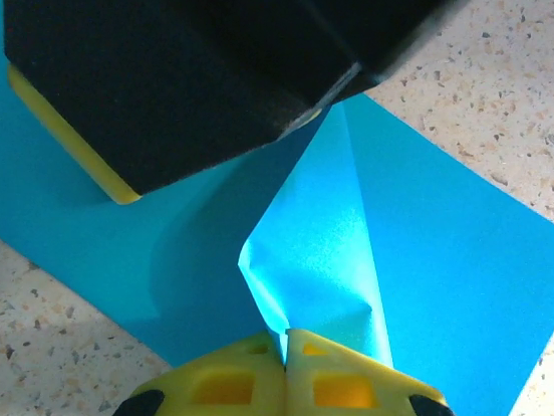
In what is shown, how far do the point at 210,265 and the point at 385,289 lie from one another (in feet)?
0.170

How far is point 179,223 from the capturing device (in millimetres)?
110

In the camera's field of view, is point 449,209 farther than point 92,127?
Yes

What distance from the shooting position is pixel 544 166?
13.0 cm

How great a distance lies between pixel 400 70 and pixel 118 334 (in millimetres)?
119

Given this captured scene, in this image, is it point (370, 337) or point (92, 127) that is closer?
point (92, 127)

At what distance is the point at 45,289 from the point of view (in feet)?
0.340

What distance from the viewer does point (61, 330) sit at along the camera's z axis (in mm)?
102

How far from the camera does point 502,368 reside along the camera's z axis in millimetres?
115

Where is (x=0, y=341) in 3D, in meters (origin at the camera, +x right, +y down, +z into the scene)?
(-0.071, 0.034, 0.100)

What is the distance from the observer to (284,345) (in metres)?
0.081

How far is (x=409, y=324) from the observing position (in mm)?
114

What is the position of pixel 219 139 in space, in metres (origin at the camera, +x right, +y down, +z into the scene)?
(-0.009, -0.011, 0.061)

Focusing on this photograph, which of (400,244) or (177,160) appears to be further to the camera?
(400,244)

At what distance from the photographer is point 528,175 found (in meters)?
0.129

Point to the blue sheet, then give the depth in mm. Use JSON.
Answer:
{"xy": [481, 269], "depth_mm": 120}

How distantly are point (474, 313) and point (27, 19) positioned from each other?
13.1 centimetres
